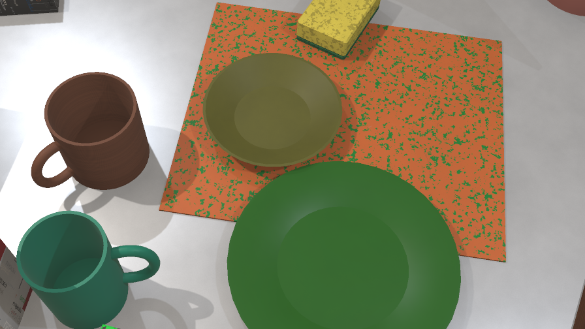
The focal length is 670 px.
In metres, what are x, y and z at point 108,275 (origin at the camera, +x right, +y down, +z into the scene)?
(-0.155, 0.093, 0.561)

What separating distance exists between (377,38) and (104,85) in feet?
1.068

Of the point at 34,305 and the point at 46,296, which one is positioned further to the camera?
the point at 34,305

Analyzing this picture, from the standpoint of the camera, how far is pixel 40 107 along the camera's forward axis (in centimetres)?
73.5

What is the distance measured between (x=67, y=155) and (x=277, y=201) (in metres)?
0.208

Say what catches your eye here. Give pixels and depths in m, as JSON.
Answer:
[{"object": "plate", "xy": [272, 109], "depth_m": 0.738}, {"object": "mug", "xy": [72, 260], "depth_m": 0.634}]

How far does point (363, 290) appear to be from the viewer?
25.00 inches

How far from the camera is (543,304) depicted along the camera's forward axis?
642 mm

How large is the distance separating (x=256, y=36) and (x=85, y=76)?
224 mm

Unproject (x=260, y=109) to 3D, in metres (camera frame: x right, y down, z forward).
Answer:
(-0.036, -0.061, 0.738)

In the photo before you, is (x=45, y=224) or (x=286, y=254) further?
(x=286, y=254)

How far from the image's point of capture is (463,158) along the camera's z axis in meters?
0.720

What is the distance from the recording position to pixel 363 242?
661 millimetres

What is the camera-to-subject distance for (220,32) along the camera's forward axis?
31.37 inches

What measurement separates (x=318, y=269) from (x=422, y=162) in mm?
169

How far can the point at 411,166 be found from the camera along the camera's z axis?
0.712m

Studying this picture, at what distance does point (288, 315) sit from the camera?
616 mm

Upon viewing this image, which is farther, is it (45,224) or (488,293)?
(488,293)
